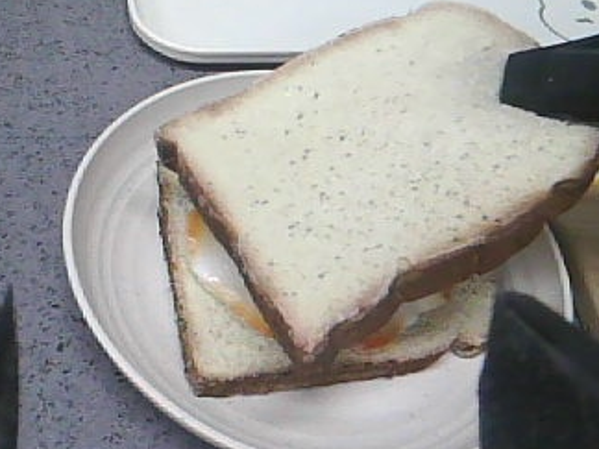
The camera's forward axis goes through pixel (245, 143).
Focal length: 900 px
xyz of the sandwich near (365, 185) relative to the camera, in cm, axes x right, y down, z forward. (4.0, 1.4, 30.0)
